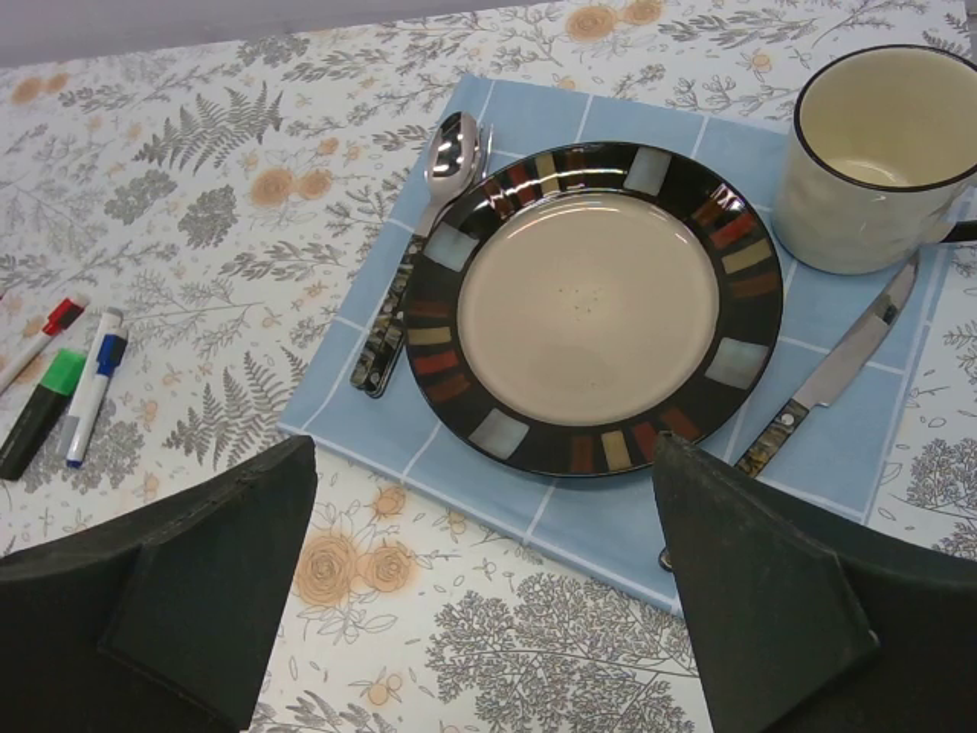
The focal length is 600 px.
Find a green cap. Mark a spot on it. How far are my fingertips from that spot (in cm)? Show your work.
Where the fingertips would meet: at (483, 450), depth ≈ 14.9 cm
Green cap: at (63, 374), depth ≈ 45.7 cm
Ahead = object depth - fingertip depth = 45.7 - 14.9 = 30.8 cm
Right of the fingertips ≈ -32.6 cm
Down from the fingertips ≈ -1.8 cm
Distance = sqrt(ahead^2 + right^2 + down^2) = sqrt(30.8^2 + (-32.6)^2 + (-1.8)^2) = 44.9 cm
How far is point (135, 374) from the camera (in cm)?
45.9
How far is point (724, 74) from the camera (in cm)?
42.4
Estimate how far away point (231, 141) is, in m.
0.530
